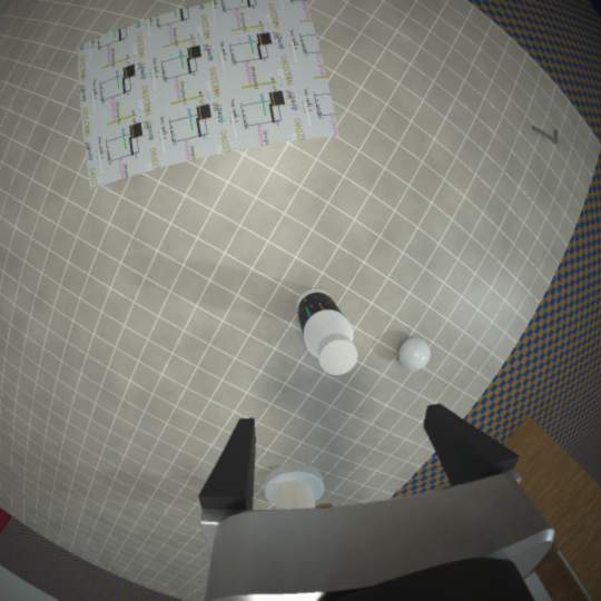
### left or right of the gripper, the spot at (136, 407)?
Left for the spot at (136, 407).

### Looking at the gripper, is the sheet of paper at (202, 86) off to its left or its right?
From what I can see, left.

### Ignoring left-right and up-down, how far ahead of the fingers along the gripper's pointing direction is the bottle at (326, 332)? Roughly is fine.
Something like 13 cm.

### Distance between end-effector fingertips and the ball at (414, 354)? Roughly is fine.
approx 26 cm

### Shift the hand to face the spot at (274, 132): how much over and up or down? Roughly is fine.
Approximately 3 cm to the left and 18 cm up.

